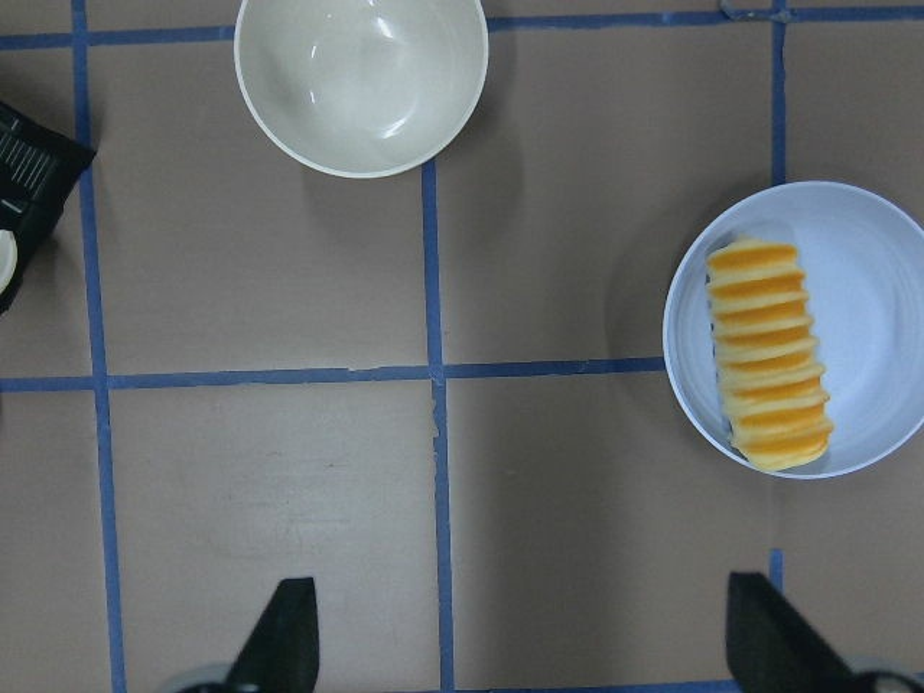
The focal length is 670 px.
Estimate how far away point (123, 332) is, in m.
0.475
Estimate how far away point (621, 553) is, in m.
0.484
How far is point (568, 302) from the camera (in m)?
0.474
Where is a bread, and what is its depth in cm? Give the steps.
Position in the image: (774, 397)
Opposite edges: (748, 239), (786, 468)
Size in the image = sqrt((786 - 748)**2 + (468 - 239)**2) = 232 px
True size ~ 15.0 cm
Distance = focal length * true size / size in the image = 670 * 15.0 / 232 = 43.3 cm
